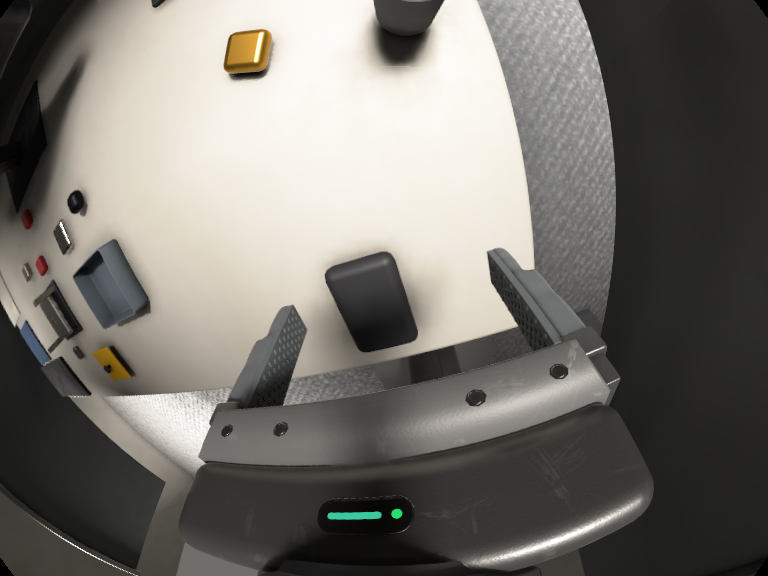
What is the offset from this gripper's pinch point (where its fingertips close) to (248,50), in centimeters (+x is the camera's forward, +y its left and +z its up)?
(4.1, 14.4, 24.9)

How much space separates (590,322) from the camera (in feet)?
3.95

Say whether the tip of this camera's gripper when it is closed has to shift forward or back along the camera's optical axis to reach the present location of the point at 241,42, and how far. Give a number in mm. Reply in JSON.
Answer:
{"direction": "forward", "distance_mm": 35}

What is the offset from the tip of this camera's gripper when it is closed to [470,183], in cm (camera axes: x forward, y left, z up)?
(14.3, -9.5, 12.2)

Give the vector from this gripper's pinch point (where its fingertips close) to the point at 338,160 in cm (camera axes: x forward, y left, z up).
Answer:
(13.1, 5.3, 14.3)

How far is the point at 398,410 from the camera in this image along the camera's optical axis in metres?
0.06

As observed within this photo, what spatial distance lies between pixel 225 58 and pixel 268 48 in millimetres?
49

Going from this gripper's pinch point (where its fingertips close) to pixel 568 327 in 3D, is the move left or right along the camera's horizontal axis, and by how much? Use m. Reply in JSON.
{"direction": "right", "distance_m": 0.057}

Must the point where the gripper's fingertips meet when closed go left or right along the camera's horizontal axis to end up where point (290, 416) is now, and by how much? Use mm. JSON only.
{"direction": "left", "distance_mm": 29}

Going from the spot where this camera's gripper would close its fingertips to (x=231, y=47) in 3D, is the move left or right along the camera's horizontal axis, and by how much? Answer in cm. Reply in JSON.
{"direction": "left", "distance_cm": 16.5}

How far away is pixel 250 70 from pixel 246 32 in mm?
48

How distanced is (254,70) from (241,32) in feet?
0.17

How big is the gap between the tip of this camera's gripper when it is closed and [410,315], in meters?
0.21

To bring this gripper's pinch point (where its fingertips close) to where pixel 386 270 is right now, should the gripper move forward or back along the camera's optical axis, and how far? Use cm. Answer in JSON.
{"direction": "forward", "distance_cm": 16.9}

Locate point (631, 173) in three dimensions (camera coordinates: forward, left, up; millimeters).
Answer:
(268, -351, 162)

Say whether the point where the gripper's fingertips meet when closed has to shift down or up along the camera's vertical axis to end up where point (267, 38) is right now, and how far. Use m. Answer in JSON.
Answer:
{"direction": "up", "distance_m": 0.263}

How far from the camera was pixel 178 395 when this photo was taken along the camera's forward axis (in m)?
1.72

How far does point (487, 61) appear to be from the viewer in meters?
0.22

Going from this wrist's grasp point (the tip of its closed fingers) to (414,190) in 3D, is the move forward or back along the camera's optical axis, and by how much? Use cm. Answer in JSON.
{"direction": "forward", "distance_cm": 14.9}

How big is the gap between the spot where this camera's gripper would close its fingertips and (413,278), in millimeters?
209
